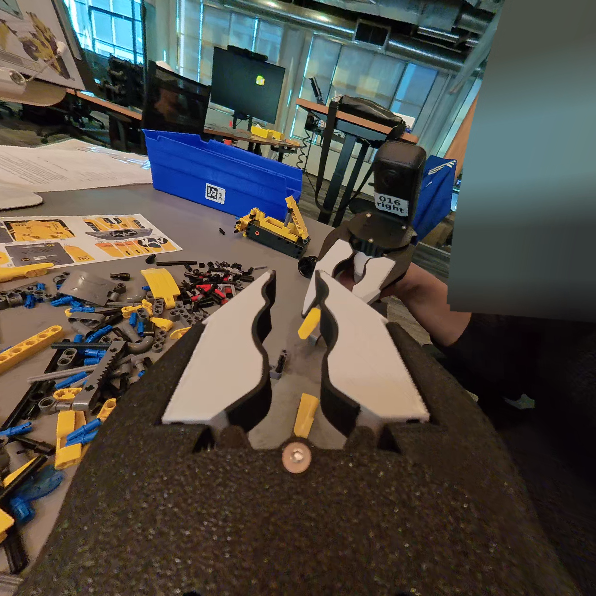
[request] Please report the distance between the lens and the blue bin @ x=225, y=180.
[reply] Approx. 19.0 inches.
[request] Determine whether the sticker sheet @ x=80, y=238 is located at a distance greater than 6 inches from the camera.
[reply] Yes.
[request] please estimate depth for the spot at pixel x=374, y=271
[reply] Approx. 10.1 inches.
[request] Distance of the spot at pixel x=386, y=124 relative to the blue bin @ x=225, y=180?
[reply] Approx. 53.2 inches.
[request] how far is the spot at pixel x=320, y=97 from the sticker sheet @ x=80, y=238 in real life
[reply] Approx. 207.4 inches.
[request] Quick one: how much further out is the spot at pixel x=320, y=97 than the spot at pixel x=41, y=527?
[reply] Approx. 164.8 inches.
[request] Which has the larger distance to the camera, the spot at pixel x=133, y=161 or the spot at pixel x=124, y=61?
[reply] The spot at pixel x=124, y=61.
